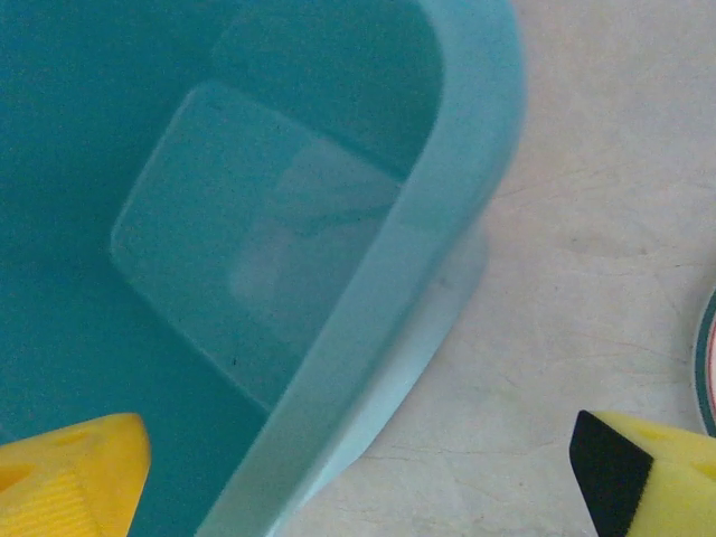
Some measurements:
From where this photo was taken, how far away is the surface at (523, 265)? 0.25 m.
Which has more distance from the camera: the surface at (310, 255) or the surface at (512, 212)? The surface at (310, 255).
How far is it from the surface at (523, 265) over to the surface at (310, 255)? 0.14 m.
